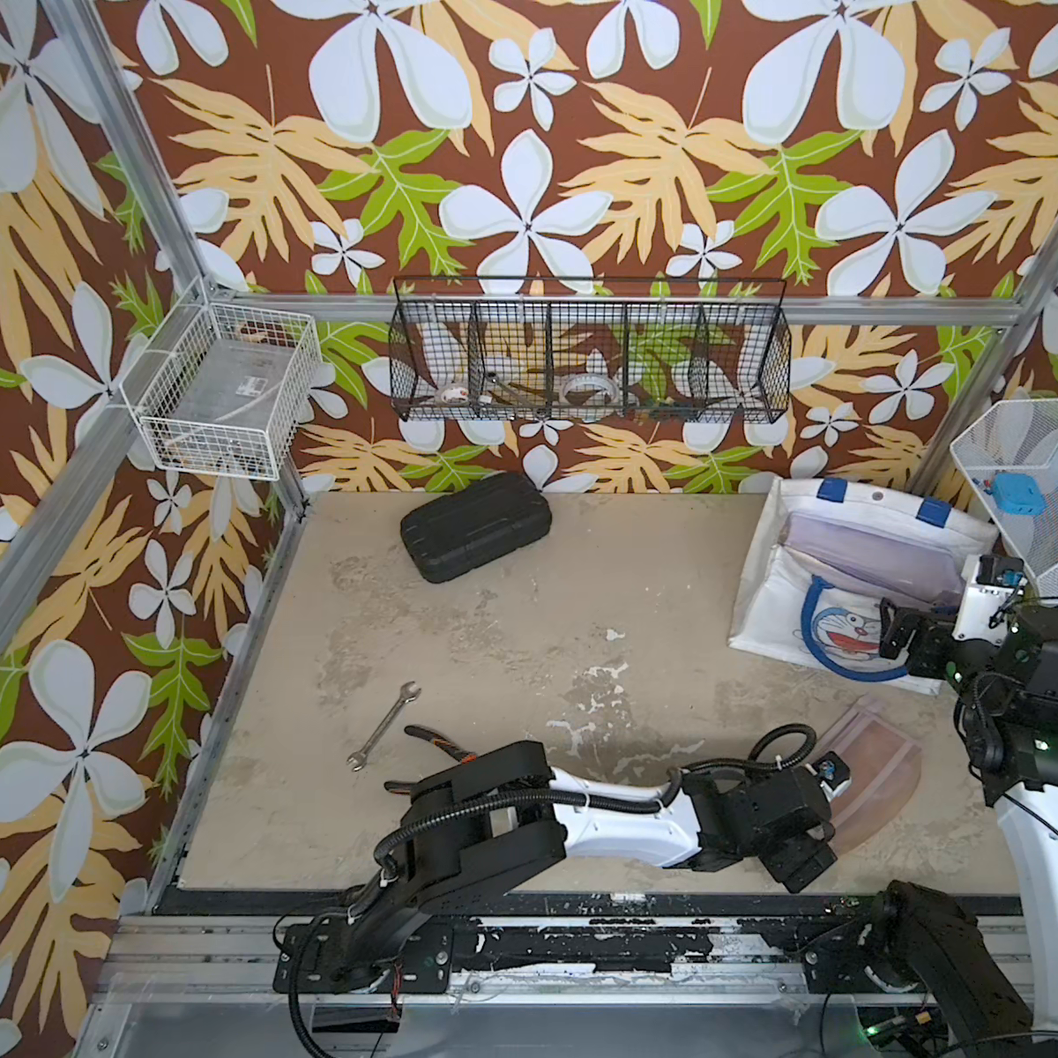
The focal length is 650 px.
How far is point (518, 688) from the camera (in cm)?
98.3
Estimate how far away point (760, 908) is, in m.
0.818
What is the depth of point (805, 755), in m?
0.645
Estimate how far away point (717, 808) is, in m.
0.642
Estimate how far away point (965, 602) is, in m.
0.663
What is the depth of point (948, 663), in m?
0.663
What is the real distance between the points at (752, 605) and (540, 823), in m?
0.553
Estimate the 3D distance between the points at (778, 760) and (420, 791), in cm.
35.1
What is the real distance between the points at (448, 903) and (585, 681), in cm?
53.8
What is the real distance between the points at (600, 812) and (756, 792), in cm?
21.2
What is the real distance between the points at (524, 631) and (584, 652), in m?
0.107
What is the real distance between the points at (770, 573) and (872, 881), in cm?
41.1
